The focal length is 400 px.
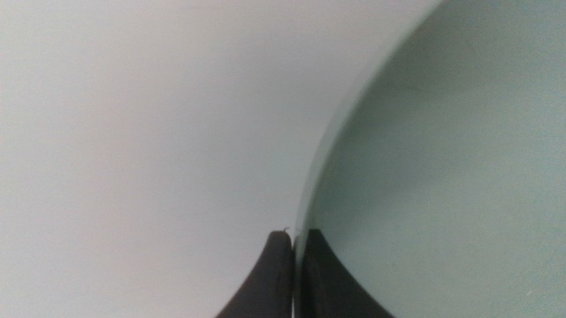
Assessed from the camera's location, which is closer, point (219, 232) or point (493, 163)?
point (493, 163)

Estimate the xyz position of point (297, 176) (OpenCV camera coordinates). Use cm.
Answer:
(0.7, 1.1, 28.2)

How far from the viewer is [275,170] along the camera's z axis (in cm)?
27.8

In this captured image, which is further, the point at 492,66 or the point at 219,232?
the point at 219,232

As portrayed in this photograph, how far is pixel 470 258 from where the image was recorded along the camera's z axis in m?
0.146

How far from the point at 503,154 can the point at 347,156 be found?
55 millimetres

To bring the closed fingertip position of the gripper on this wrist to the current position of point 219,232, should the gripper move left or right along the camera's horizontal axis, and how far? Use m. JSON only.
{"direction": "left", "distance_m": 0.049}

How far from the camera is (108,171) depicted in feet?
0.834

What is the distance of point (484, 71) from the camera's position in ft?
0.425

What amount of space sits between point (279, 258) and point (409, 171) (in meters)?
0.061

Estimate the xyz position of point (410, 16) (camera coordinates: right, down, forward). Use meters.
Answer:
(0.091, -0.108, 0.298)

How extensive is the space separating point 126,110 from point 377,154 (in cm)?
18.3

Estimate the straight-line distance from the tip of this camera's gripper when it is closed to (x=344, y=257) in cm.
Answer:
2.5

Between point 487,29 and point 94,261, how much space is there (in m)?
0.248

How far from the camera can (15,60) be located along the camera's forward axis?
0.241m

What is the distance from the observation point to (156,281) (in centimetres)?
26.3

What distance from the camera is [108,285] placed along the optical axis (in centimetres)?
25.6

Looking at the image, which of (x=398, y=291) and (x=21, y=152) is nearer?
(x=398, y=291)

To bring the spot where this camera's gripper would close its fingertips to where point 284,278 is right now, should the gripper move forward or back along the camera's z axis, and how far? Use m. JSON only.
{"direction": "back", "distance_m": 0.029}

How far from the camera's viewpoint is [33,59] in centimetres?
24.3

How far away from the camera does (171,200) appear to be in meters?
0.263

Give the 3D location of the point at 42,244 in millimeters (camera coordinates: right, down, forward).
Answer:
(-150, 51, 247)

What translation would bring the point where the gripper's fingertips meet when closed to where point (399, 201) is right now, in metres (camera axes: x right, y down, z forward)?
(0.035, -0.015, 0.018)

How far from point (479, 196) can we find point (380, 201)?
0.118ft

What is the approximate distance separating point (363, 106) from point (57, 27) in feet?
0.698
